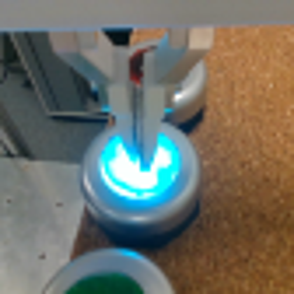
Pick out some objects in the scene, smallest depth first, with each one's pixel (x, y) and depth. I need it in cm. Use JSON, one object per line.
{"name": "silver round push light", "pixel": [117, 264], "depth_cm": 17.2}
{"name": "silver round push light", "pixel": [127, 201], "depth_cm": 18.7}
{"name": "silver round push light", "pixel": [190, 96], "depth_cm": 23.2}

